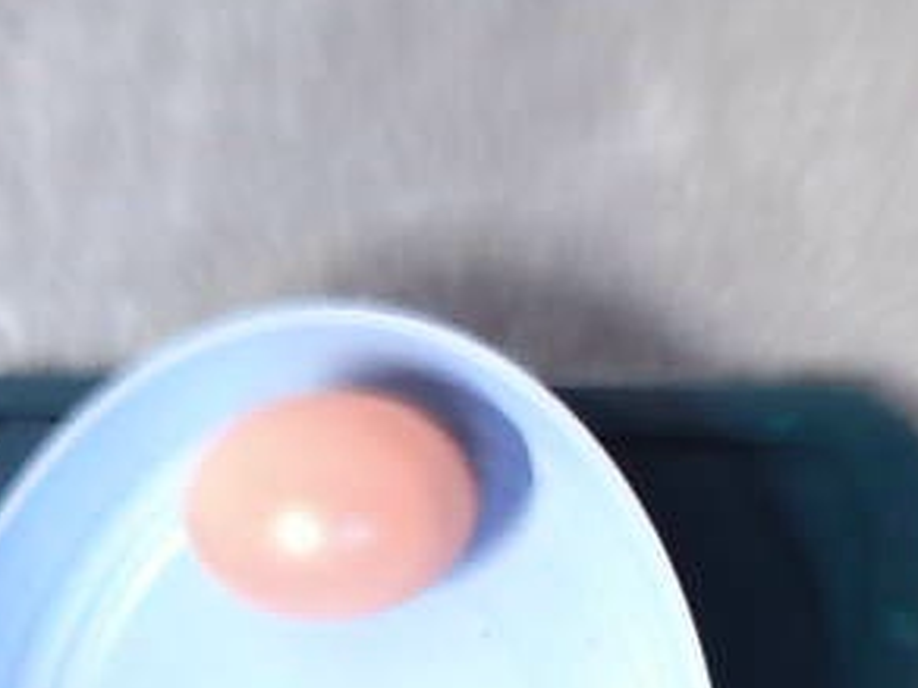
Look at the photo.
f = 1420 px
Let's figure out how wide the egg is. [cm] Digits only. -> 4.0
The black tray is how far from the camera? [cm] Digits only. -> 24.8
